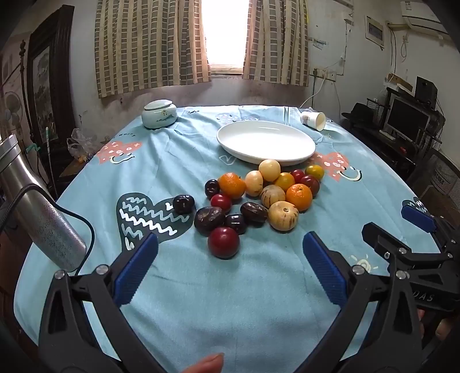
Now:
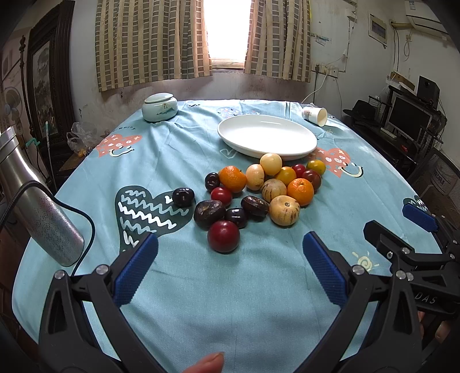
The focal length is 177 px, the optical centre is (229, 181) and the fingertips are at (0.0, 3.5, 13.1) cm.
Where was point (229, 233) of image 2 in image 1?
[229, 239]
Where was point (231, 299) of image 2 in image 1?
[231, 303]
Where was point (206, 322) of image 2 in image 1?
[207, 325]
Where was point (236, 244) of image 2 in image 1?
[236, 250]
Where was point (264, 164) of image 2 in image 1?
[263, 171]
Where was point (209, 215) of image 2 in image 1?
[209, 222]
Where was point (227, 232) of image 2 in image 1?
[227, 238]
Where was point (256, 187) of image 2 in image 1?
[255, 193]
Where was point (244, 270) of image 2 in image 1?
[244, 275]
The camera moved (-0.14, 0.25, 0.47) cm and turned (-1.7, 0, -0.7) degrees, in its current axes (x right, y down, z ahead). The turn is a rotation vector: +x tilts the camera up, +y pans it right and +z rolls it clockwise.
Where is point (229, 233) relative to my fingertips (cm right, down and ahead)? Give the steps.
In image 1: (229, 239)
Lens distortion: small
Without the rotation = (229, 239) rotated by (1.7, 0, 0.7) degrees = (228, 233)
Disparity in x = 228 - 229 = -1 px, too small to triangulate
Depth by eye ≈ 20.3 cm
Right of the camera = (x - centre x) × depth / focal length = (229 - 229) × 20.3 / 177 = 0.0 cm
Down from the camera = (y - centre y) × depth / focal length = (233 - 181) × 20.3 / 177 = 6.0 cm
From the fingertips = (right, down, depth) - fingertips = (0.0, 6.0, 20.3) - (0.0, 3.5, 13.1) = (0.0, 2.5, 7.2) cm
Between the fingers? no
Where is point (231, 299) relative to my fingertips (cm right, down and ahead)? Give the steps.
In image 1: (231, 303)
Lens distortion: too large to triangulate
Depth by eye ≈ 16.3 cm
Right of the camera ≈ 0.2 cm
Down from the camera ≈ 12.9 cm
From the fingertips = (right, down, depth) - fingertips = (0.2, 12.9, 16.3) - (0.0, 3.5, 13.1) = (0.2, 9.4, 3.2) cm
Between the fingers? no
